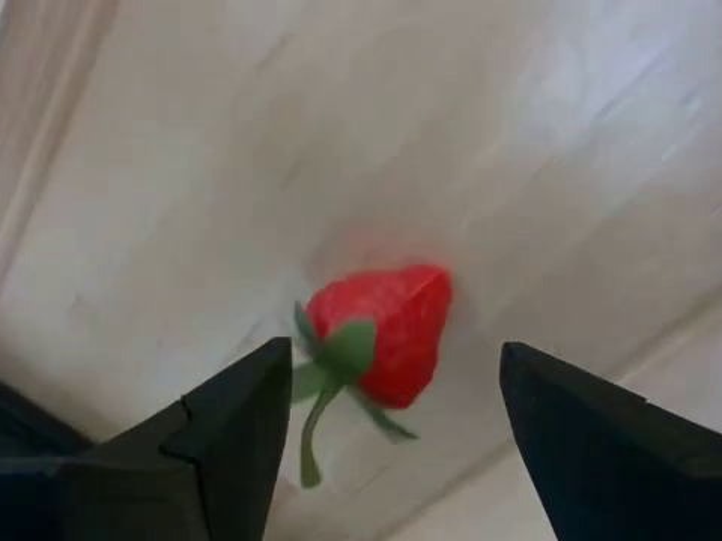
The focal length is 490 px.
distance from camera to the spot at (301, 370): 13.0 centimeters
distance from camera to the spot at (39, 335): 13.9 centimeters
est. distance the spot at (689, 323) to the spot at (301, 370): 9.5 centimeters
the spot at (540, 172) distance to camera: 10.4 centimeters
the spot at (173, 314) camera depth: 13.1 centimeters
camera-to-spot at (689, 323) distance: 11.3 centimeters
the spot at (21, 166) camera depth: 11.8 centimeters
